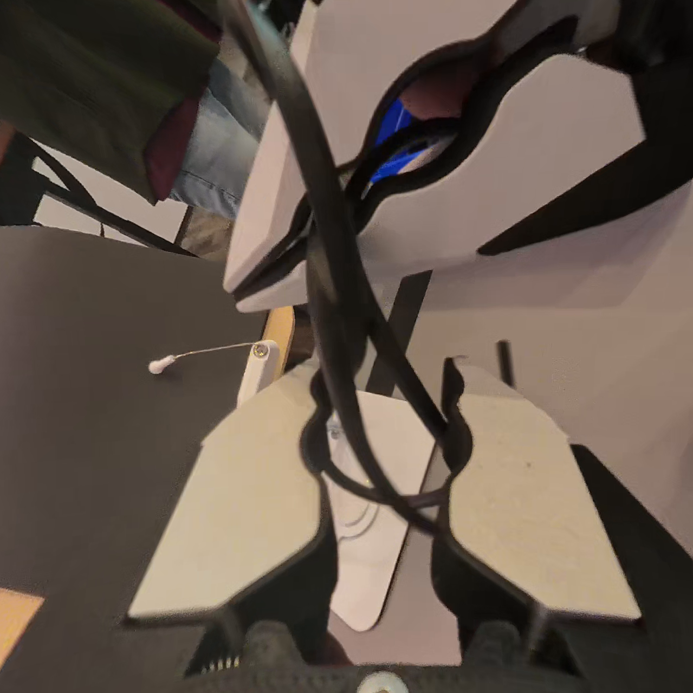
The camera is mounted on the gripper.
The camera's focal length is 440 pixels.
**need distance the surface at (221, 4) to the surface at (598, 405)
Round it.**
0.32 meters

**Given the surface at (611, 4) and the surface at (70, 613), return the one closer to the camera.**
the surface at (70, 613)

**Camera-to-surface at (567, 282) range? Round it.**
0.37 meters

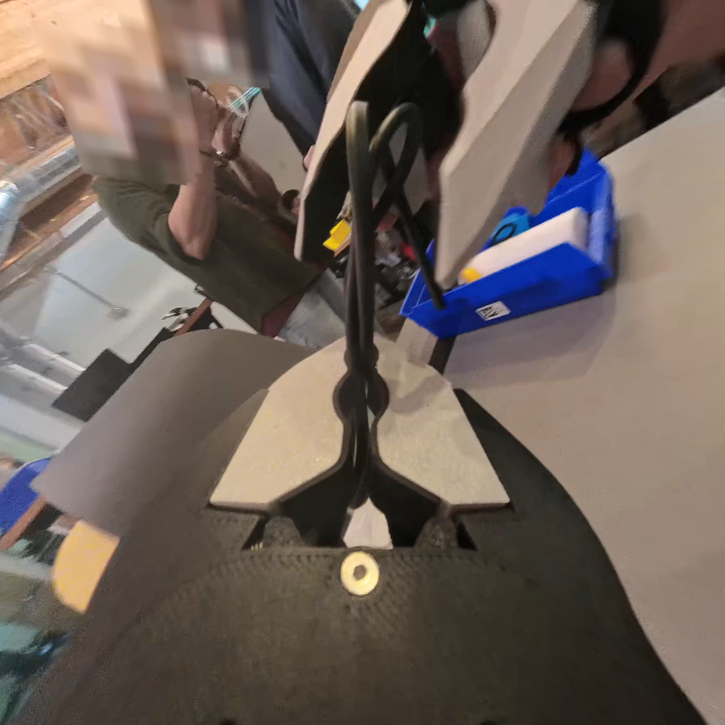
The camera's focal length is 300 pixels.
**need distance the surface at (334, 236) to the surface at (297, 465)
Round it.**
2.63 meters

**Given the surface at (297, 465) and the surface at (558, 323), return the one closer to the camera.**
the surface at (297, 465)

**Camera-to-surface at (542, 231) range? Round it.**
0.43 meters

